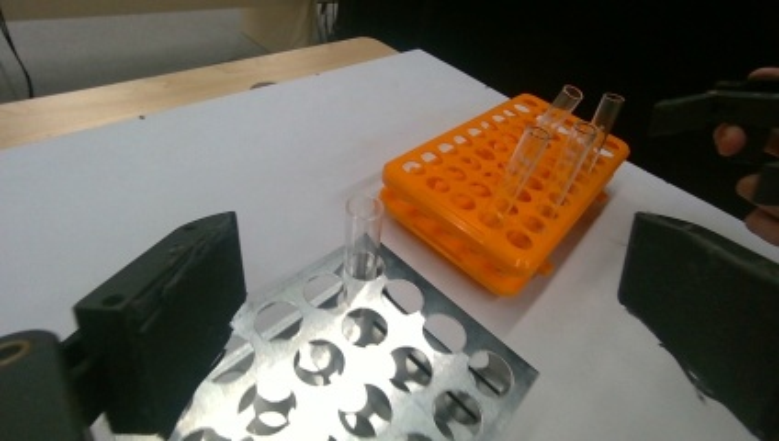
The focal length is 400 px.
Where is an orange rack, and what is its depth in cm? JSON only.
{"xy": [441, 179], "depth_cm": 28.7}
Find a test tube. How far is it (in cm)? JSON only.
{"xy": [364, 206], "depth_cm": 15.8}
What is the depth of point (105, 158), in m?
0.301
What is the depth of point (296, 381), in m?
0.139
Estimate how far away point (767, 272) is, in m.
0.065
